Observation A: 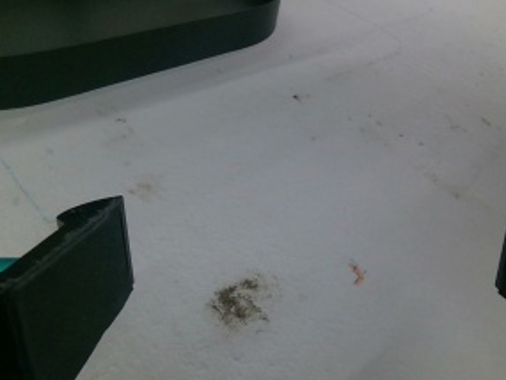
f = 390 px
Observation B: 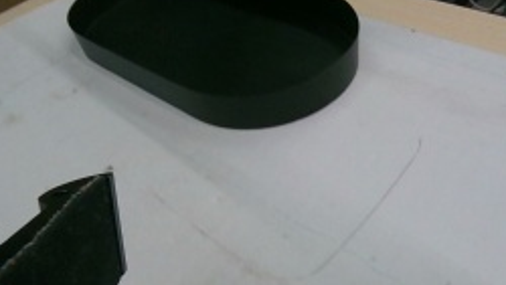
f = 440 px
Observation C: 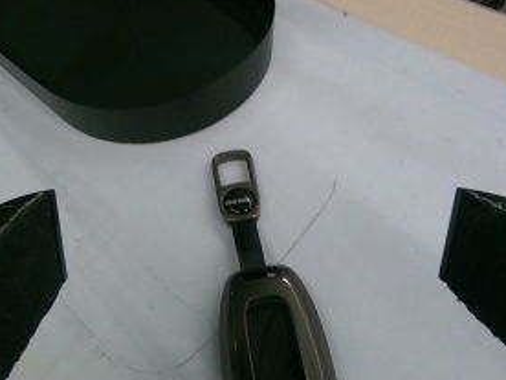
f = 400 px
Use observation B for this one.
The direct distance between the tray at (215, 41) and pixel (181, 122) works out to ten centimetres.
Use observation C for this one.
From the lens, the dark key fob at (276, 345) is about fifteen centimetres away.
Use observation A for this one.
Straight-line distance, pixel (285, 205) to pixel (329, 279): five centimetres.
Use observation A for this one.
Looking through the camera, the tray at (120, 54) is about twenty-four centimetres away.
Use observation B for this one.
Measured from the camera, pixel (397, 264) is twenty-two centimetres away.
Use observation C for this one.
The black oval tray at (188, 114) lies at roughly twenty-one centimetres from the camera.
